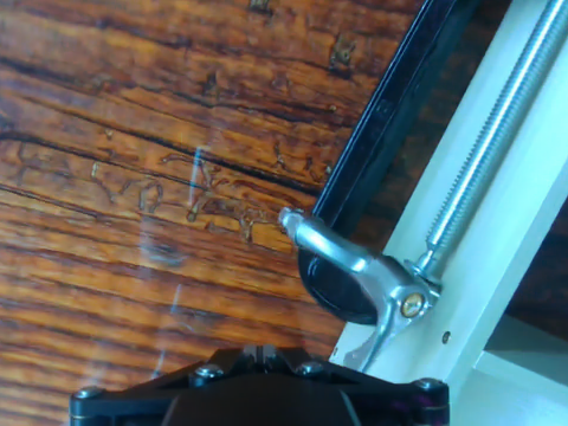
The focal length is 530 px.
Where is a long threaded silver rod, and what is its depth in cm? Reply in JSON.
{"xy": [523, 83], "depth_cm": 32.4}
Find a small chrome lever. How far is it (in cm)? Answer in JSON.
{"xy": [402, 296], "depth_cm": 32.2}
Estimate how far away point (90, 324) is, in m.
0.474
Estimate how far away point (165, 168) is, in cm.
44.1
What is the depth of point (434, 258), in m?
0.345
